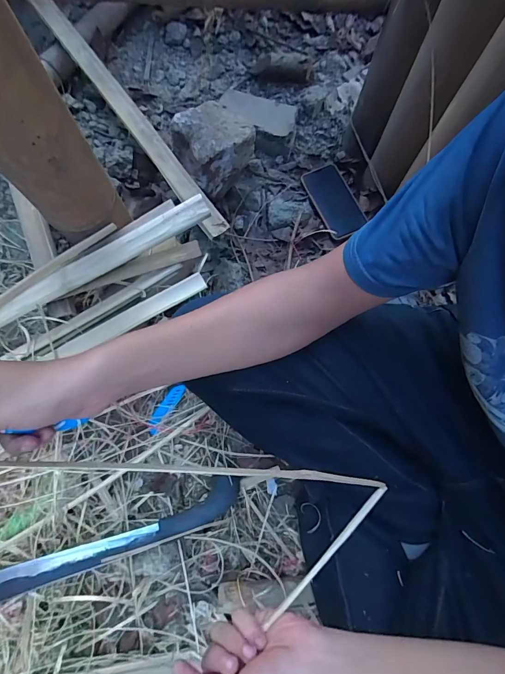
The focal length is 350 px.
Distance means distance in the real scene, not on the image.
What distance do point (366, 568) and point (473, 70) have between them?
629mm

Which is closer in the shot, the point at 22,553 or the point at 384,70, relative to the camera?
the point at 22,553

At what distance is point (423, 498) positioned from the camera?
0.469 meters

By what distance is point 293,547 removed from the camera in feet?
1.844

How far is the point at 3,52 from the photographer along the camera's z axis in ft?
0.942

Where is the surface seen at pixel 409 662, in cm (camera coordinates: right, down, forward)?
(13.4, 27.7, 30.2)

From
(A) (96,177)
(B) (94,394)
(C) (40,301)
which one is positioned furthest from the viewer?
(C) (40,301)

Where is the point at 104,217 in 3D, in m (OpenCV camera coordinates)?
(-0.201, -0.161, 0.481)

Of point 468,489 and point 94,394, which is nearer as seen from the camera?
point 94,394

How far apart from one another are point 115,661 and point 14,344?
0.501m

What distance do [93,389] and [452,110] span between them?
1.719 ft

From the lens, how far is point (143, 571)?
53.9 cm

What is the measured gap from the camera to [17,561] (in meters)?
0.500

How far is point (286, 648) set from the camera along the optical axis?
1.006 feet

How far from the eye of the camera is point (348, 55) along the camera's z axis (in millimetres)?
781

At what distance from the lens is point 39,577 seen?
0.502 meters

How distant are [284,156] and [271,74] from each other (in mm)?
172

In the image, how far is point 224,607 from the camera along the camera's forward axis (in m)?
0.500

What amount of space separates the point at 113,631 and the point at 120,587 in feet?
0.185

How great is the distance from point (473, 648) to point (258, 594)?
278mm

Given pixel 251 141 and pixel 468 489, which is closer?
pixel 468 489

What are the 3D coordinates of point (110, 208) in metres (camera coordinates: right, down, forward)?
(-0.194, -0.175, 0.485)

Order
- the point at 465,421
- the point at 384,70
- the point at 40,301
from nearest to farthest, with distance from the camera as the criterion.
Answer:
the point at 465,421, the point at 40,301, the point at 384,70
